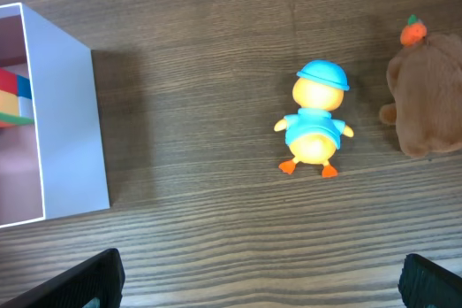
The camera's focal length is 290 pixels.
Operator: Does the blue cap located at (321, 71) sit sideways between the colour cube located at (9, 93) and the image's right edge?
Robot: yes
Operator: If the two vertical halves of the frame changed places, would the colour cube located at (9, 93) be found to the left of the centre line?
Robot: no
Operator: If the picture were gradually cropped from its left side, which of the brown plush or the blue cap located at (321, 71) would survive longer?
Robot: the brown plush
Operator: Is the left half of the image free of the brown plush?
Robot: yes
